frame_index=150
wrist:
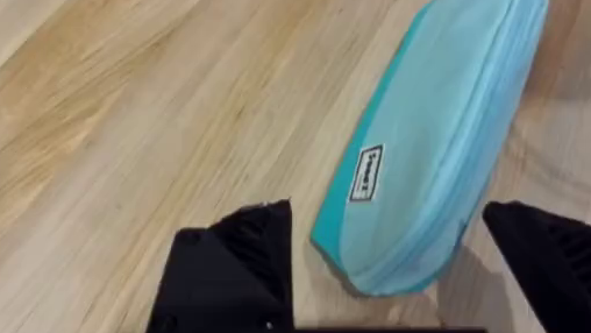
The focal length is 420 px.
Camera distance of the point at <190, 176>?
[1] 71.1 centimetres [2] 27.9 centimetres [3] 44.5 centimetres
2
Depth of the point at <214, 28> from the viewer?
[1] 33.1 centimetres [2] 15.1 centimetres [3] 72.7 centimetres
1
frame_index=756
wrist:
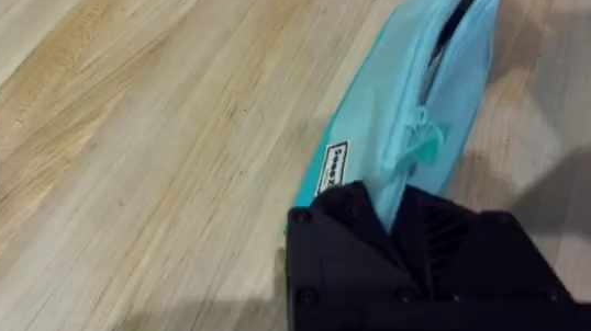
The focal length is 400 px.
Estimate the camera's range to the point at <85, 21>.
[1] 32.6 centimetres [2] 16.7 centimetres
1
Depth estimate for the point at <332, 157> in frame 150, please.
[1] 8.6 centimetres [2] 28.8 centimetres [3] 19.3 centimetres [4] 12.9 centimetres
2
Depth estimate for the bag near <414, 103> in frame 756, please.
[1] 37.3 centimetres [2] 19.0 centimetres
2
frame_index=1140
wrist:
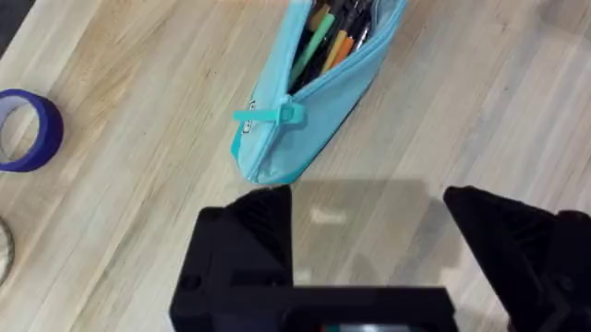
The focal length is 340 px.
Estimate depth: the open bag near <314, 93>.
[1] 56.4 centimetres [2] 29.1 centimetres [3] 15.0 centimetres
2
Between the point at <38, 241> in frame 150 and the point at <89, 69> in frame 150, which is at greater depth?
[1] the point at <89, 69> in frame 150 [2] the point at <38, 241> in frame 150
1
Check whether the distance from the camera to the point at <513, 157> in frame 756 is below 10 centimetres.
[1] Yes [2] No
2
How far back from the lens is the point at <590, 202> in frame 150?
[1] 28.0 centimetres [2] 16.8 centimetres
1
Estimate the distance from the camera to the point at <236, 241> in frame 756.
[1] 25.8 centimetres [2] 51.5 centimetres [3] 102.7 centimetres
1
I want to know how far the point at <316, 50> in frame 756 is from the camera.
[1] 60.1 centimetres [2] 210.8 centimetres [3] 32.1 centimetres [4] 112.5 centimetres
3
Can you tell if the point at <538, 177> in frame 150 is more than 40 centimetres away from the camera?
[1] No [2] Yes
1
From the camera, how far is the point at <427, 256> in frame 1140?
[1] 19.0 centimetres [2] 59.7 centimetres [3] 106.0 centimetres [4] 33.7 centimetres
4
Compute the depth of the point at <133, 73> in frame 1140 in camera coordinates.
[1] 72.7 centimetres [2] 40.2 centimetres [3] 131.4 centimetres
2
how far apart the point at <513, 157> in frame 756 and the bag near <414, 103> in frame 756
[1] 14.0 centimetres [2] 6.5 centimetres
1
